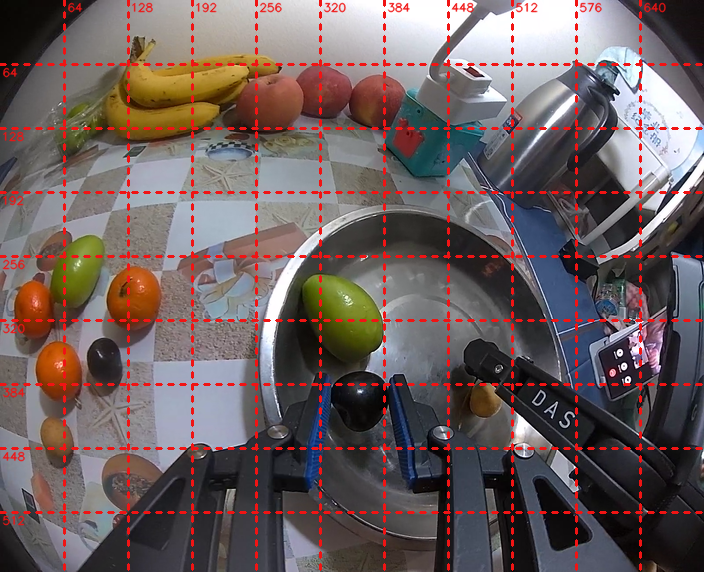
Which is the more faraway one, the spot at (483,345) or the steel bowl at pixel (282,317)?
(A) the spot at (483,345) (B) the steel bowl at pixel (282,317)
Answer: (A)
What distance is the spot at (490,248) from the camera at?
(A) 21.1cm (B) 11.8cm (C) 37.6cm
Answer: (A)
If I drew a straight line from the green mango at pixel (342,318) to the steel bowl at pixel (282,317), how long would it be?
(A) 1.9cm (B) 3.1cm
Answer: (B)
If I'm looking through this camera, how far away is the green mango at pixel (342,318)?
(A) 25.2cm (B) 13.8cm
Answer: (B)
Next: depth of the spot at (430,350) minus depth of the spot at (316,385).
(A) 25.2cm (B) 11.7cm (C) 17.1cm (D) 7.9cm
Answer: (D)
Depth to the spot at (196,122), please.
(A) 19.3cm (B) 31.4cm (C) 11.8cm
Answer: (A)
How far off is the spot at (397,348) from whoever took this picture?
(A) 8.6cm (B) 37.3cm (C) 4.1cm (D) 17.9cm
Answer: (D)
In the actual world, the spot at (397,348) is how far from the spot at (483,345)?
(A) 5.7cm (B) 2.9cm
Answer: (A)
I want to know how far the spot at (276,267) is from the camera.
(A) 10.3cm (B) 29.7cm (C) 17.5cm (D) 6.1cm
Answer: (C)
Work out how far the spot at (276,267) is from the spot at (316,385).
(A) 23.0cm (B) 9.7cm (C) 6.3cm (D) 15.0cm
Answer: (B)
